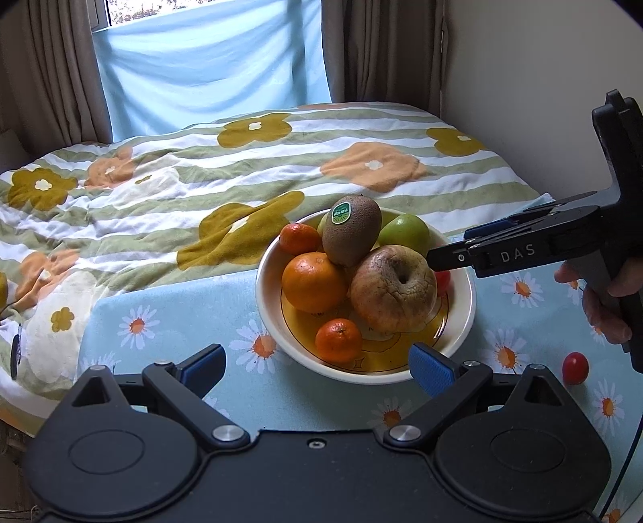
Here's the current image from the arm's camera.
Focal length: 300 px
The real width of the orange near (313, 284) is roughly 53 millimetres.
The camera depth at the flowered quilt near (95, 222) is 704 millimetres.
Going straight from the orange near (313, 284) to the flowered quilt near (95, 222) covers 825 millimetres.
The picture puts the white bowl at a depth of 281 millimetres.
